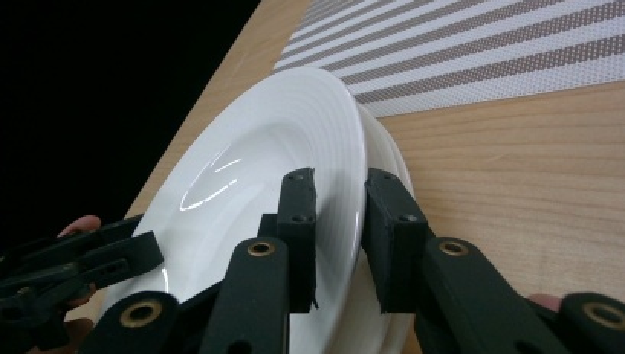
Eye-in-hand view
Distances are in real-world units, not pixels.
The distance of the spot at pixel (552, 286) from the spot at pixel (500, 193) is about 4.1 cm.
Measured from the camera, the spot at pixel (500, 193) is 13.8 cm away.
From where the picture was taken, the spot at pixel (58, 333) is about 19.2 cm away.
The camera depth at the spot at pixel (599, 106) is 13.1 cm.
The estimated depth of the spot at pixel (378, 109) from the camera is 21.8 cm.
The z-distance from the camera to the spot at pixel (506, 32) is 18.1 cm.
